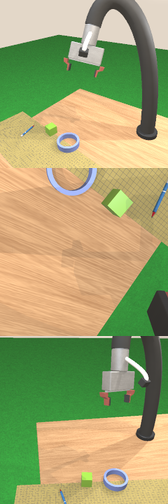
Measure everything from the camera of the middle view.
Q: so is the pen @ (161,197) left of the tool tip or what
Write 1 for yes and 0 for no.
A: 0
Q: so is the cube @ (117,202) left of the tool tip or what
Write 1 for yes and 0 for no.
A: 0
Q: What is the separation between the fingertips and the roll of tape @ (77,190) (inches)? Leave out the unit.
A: 10.9
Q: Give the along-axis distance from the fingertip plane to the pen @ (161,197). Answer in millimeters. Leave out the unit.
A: 327
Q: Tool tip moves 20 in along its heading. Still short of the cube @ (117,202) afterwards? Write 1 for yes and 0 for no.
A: 0
